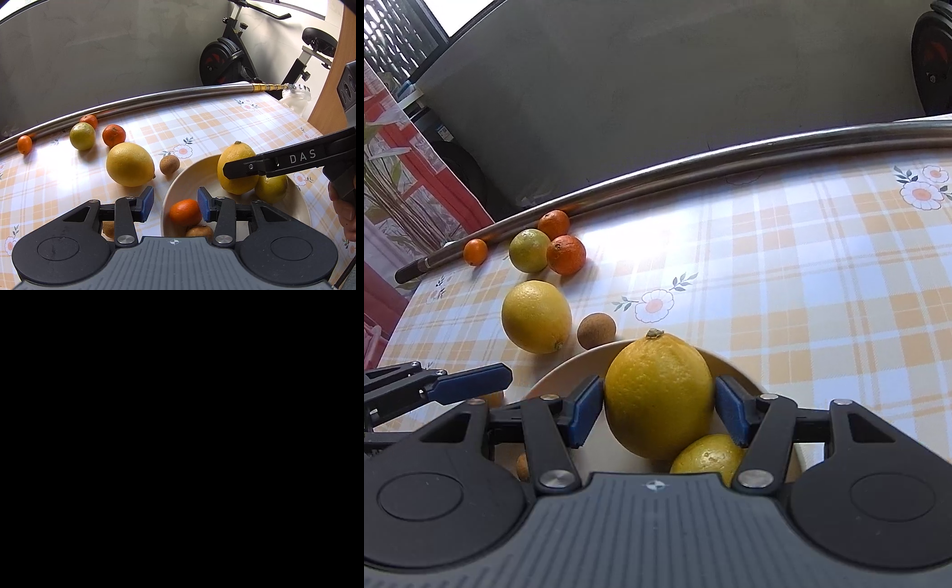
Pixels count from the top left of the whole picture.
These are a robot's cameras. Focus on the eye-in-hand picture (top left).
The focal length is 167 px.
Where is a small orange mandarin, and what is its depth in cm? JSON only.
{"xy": [185, 212], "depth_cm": 15.1}
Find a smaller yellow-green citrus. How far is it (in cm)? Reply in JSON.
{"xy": [272, 188], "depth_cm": 18.0}
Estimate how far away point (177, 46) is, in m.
1.213
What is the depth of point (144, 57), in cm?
116.8
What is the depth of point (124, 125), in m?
0.311
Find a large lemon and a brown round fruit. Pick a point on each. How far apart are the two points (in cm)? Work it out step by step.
Large lemon: at (129, 164), depth ≈ 18.6 cm
Brown round fruit: at (170, 164), depth ≈ 22.2 cm
Difference across the image ≈ 4.5 cm
Depth difference = 22.2 - 18.6 = 3.6 cm
Distance = √(difference across the image² + depth difference²) = √(4.5² + 3.6²) = 5.8 cm
